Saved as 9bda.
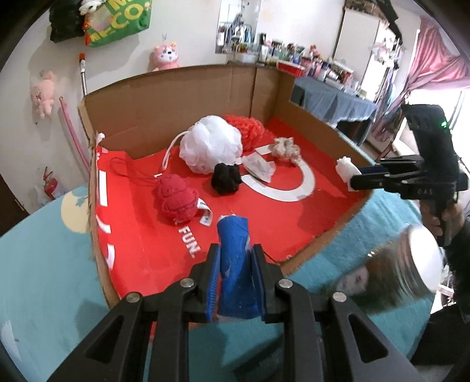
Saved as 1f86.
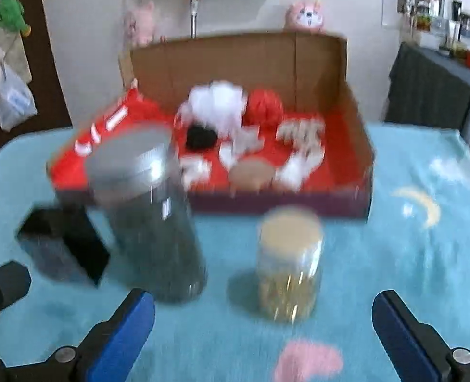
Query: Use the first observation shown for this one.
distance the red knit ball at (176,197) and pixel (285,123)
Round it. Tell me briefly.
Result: ~28 cm
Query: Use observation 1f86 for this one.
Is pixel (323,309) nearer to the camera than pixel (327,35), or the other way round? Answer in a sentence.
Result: That would be pixel (323,309).
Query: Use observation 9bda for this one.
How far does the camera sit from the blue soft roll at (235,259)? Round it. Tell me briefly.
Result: About 12 cm from the camera.
